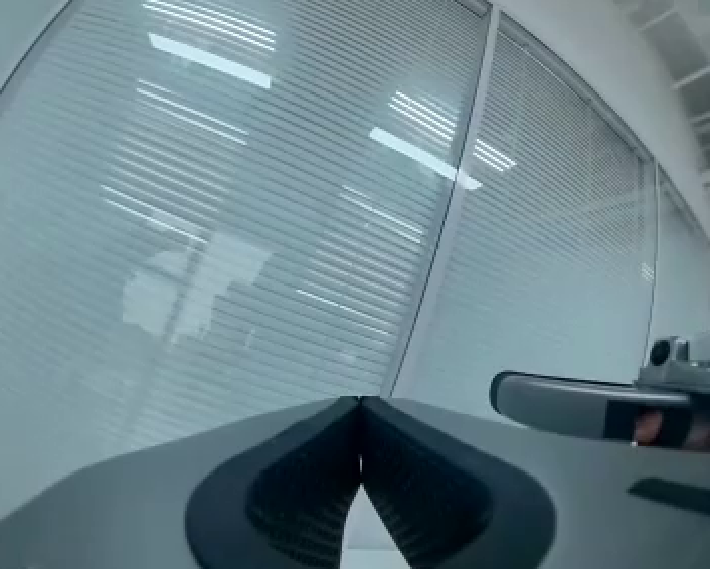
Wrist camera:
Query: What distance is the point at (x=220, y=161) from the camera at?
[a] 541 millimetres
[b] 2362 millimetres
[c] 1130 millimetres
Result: [a] 541 millimetres
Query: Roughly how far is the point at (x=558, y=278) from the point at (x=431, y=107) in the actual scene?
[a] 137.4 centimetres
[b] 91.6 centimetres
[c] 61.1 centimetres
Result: [c] 61.1 centimetres
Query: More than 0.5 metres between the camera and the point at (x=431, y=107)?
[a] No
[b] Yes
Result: [b] Yes
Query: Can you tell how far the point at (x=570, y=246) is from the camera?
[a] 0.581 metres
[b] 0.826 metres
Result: [b] 0.826 metres
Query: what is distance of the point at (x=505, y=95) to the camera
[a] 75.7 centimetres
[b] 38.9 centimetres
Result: [a] 75.7 centimetres
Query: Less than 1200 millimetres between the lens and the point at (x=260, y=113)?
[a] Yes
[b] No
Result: [a] Yes
